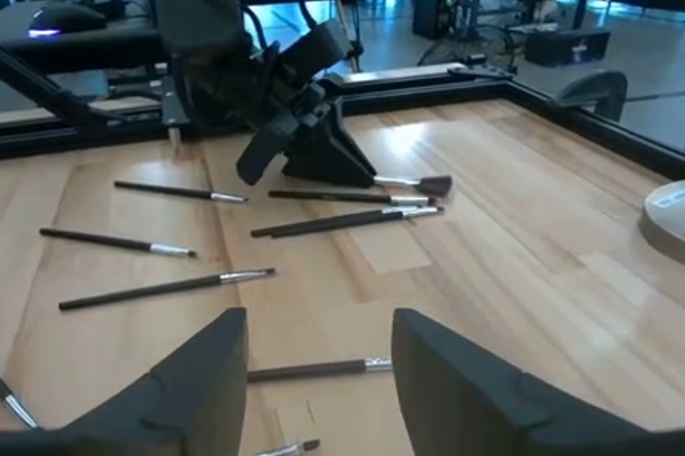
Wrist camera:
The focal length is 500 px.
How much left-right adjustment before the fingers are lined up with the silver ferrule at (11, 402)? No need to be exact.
left 146 mm
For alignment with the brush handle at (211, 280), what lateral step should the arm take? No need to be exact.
left 55 mm
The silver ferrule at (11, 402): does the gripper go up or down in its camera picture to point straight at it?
down
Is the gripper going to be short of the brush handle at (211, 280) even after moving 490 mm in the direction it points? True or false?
false
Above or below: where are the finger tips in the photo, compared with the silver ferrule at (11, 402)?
above
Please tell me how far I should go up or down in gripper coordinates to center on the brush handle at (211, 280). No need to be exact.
down 85 mm
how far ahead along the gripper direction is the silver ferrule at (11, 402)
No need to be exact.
113 mm
